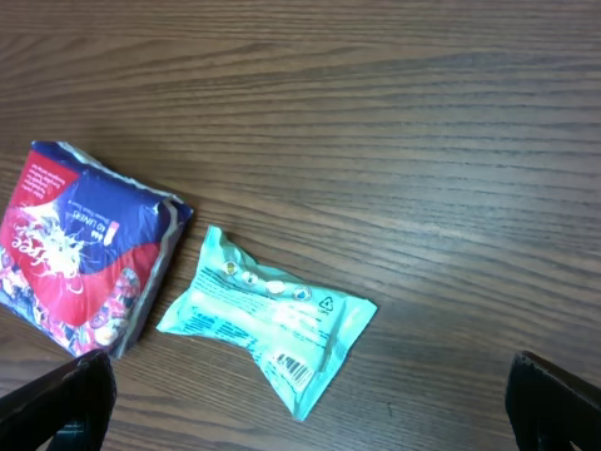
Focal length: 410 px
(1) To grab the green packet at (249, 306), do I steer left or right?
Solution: My answer: left.
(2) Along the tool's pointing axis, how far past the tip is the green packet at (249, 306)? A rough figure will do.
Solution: Approx. 15 cm.
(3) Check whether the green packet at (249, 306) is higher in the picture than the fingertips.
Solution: Yes.
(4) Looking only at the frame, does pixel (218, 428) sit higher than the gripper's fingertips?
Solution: No.
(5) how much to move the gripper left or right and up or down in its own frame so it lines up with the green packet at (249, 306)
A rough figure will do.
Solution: It's 4 cm to the left and 9 cm down.
